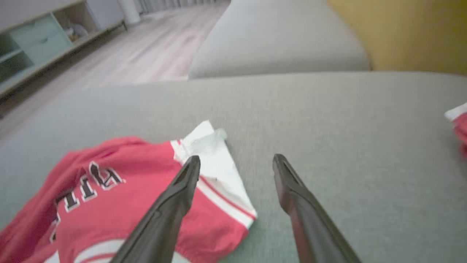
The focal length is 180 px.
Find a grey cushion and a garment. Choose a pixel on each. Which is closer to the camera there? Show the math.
Grey cushion: at (273, 37), depth ≈ 56.9 cm
Garment: at (73, 224), depth ≈ 15.0 cm
Depths: 15.0 < 56.9
Closer to the camera: garment
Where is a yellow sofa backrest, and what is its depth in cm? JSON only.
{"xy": [410, 31], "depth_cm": 39.2}
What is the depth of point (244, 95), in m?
0.340
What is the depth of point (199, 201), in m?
0.194
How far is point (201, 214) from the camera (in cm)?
18.2
